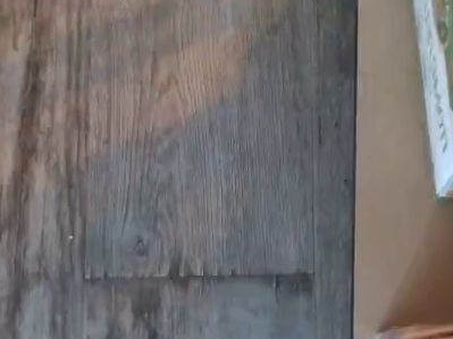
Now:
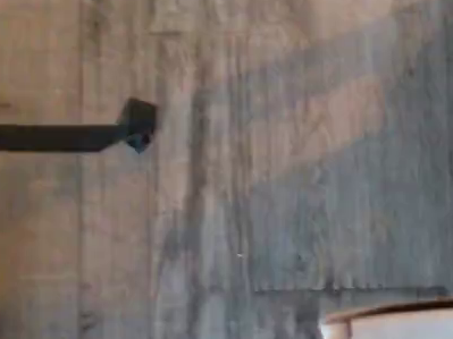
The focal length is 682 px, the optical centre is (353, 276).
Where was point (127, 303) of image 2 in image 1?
out of view
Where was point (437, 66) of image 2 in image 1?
[306, 21]
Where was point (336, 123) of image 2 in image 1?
[188, 85]
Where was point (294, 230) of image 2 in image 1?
[136, 208]
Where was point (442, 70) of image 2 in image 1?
[311, 27]
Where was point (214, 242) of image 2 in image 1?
[42, 221]
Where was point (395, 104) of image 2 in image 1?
[257, 65]
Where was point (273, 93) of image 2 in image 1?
[116, 51]
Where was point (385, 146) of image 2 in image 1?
[244, 112]
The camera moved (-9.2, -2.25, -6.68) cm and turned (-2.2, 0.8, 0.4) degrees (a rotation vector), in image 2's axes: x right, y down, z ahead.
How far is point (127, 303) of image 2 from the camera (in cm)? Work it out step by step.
Same point in image 1: out of view, so can't triangulate
Estimated depth ≈ 46.1 cm
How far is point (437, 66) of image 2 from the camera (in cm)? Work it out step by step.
Same point in image 1: (306, 21)
Lens distortion: small
Corrected for the turn = (306, 21) rotated by (2.2, -0.8, -0.4) degrees = (294, -9)
Parallax in x = 294 - 437 = -143 px
Pixels from centre = 294 - 353 = -59 px
Depth = (focal length × move right - pixels from centre × move ahead) / parallax = (682 × (-9.2) - (-59) × (-6.68)) / (-143) = (-6274.4 - 394.12) / (-143) = -6668.52 / (-143) = 46.6 cm
